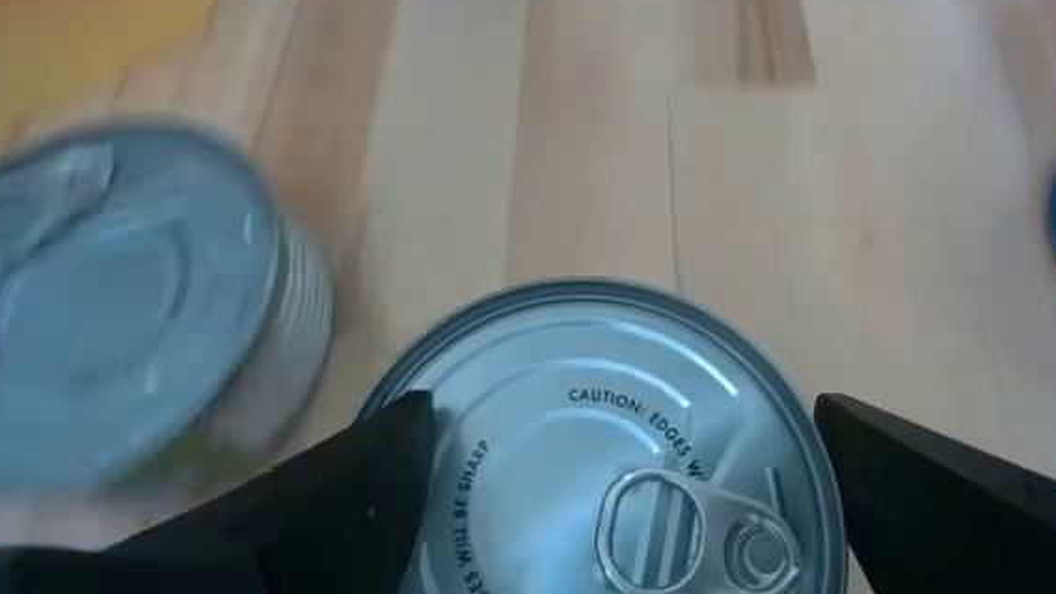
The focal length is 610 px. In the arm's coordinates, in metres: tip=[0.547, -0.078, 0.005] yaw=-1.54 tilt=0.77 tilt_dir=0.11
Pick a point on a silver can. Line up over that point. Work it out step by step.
Silver can: pixel (604, 488)
Where the gripper would land: (635, 422)
Gap right in the image ≈ -0.006 m
Gap up in the image ≈ -0.013 m
Image right, in the arm's axes = (cos(yaw), sin(yaw)) = (cos(-1.54), sin(-1.54)) = (0.031, -1.000)
Image up, in the arm's axes = (-sin(yaw), cos(yaw)) = (1.000, 0.031)
Move = gap right × image right + gap up × image up = -0.006 × (0.031, -1.000) + (-0.013) × (1.000, 0.031) = (-0.013, 0.006) m
Target = tip + move = (0.547, -0.078) + (-0.013, 0.006) = (0.534, -0.072) m
Length of the move = √((-0.013)² + 0.006²) = 0.014 m
Lined up before the move (within 0.02 m)? 0.014 < 0.02, so yes
